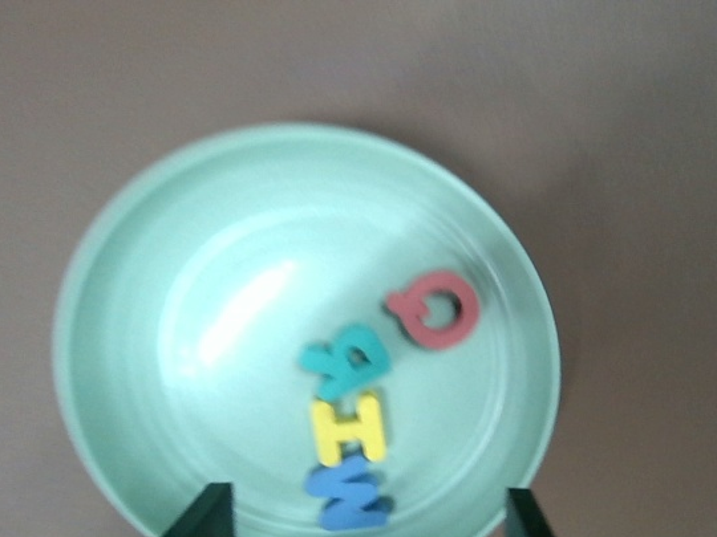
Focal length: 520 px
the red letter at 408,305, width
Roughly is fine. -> roughly 3 cm
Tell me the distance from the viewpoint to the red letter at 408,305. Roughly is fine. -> roughly 21 cm
